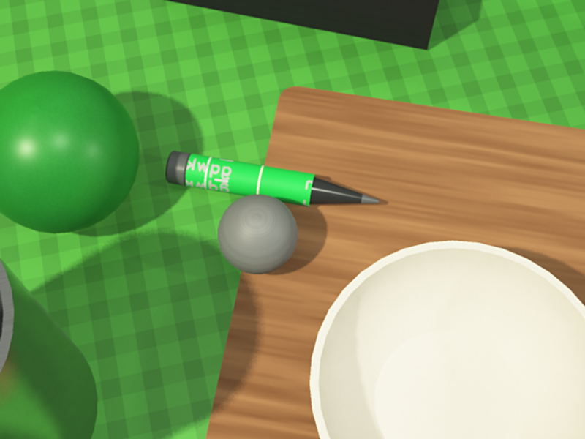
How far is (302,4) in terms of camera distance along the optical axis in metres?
0.402

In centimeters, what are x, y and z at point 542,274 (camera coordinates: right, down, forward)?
(9.6, 2.1, 32.6)

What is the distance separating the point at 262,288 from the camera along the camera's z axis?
0.363 metres

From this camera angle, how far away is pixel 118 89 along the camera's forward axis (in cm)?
40.4

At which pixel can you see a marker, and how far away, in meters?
[257,181], 0.368 meters

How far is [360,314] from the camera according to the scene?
13.23 inches

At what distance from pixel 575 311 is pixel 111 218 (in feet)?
0.649

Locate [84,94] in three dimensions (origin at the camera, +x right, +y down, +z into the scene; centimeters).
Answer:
(-8.1, -4.9, 33.2)

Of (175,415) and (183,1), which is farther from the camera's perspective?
(183,1)

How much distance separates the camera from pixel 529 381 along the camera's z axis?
1.116ft

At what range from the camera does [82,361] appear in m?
0.335

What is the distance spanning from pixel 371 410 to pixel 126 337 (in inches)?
4.13

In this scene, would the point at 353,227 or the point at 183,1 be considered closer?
the point at 353,227

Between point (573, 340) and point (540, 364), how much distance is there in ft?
0.060

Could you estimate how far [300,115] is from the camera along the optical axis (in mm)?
398

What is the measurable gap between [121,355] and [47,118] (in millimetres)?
101

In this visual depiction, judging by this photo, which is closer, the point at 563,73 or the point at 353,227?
the point at 353,227

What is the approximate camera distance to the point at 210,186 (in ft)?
1.221
